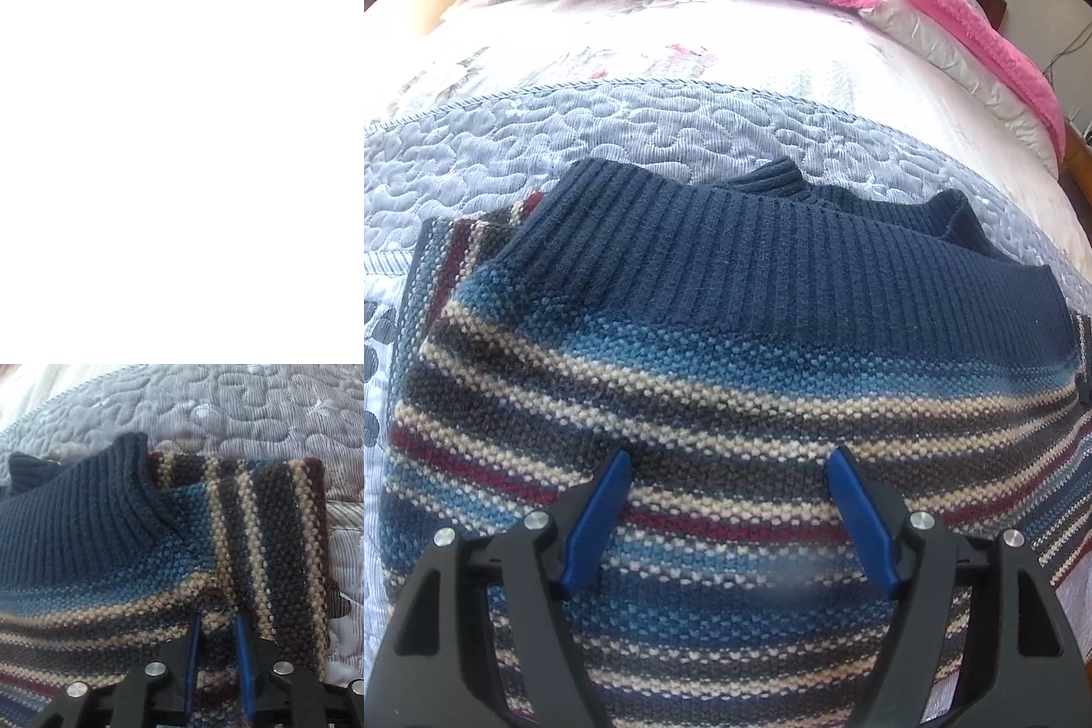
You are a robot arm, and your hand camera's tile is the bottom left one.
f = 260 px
Estimate depth: the folded sleeve @ (284, 540). Measure in cm. Round it. Digits only.
Answer:
11
Let me know whether pixel (173, 490) is farther from the camera than 6.5 cm.
Answer:
yep
If I'm looking through this camera, how far away is pixel (179, 403)? Measure in cm. Round it. Digits only.
Answer:
17
Camera-wise, pixel (156, 499) or pixel (86, 454), which is closer?
Answer:
pixel (156, 499)
Tell me the distance between the camera and pixel (100, 652). Measure in cm. Round it. Digits only.
Answer:
13
Where along the depth axis is pixel (69, 543), counting from the camera? Measure in cm. Round it. Digits only.
Answer:
15
From this vantage point, how far off is pixel (154, 456)? Measure in cm. Round it. Digits only.
Answer:
15
